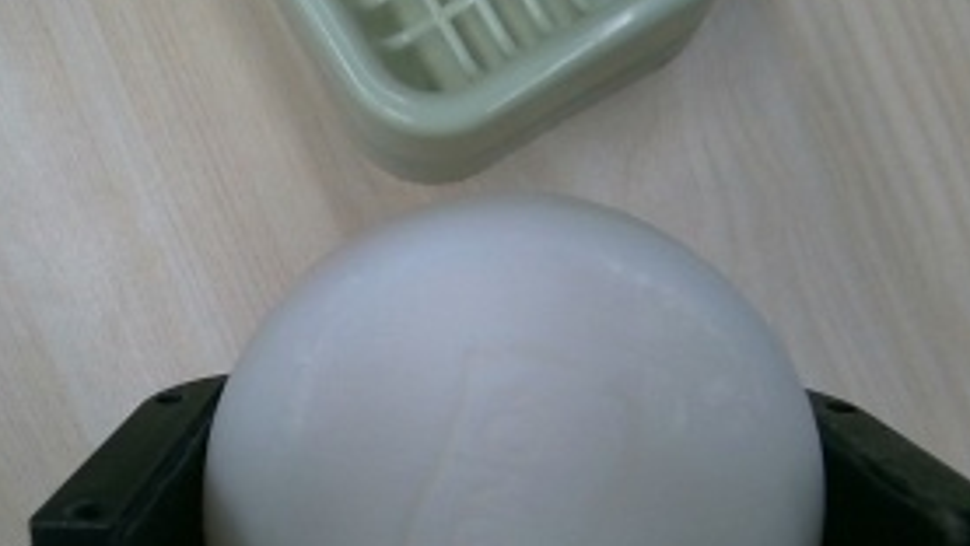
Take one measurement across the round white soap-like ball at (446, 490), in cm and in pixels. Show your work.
Physical span: about 6.1 cm
Endpoints: (208, 490), (821, 490)
Span in the image = 821 - 208 = 613 px
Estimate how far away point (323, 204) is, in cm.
17.1
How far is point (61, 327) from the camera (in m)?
0.17
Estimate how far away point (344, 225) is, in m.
0.17
